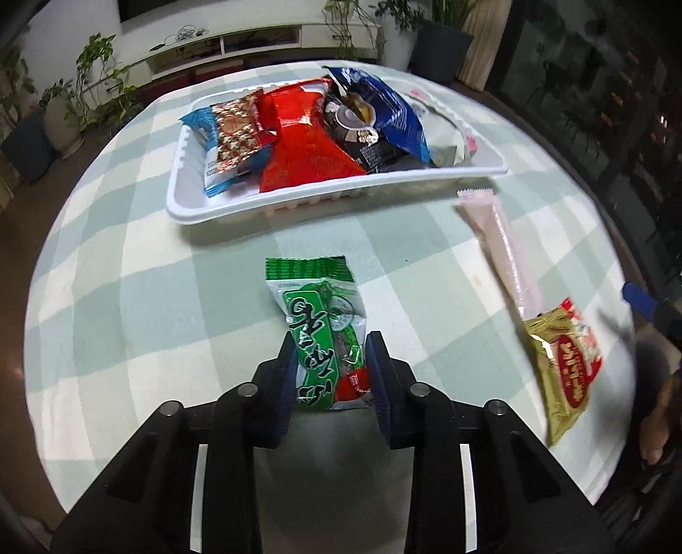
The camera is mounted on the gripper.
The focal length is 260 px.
1. What is the range offset of pixel 365,212 behind pixel 284,199 (cm)? Round it. Tell me briefly.
Pixel 365,212 is 3 cm farther back.
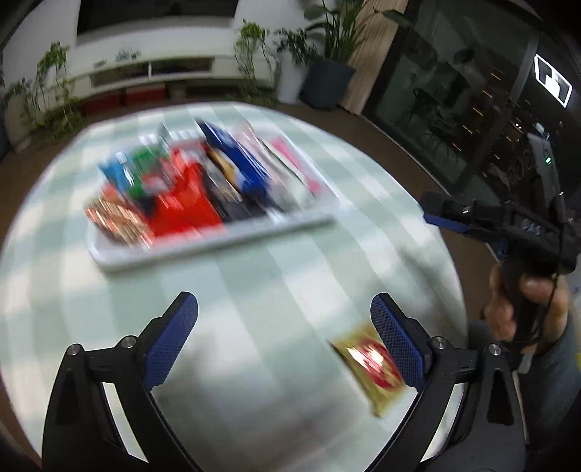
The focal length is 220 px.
2. What is the range offset of pixel 405,66 behind pixel 117,336 (cm)? Round it. Tell me briefly.
Pixel 405,66 is 164 cm farther back.
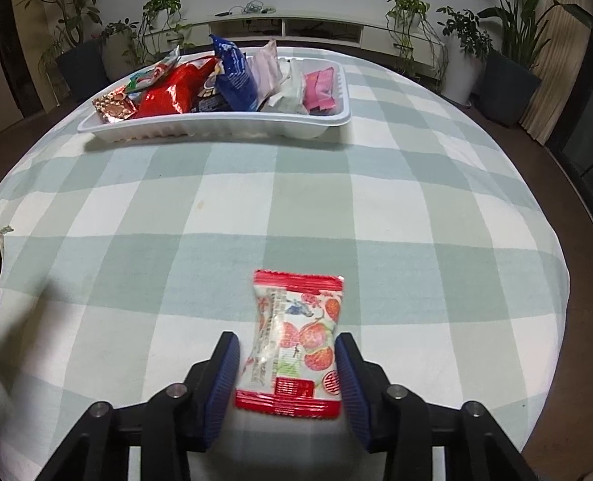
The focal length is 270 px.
3. What is the range offset of pixel 462,230 behind pixel 298,338 (cm)? Round it. Tell me briefly.
Pixel 462,230 is 6 cm farther back.
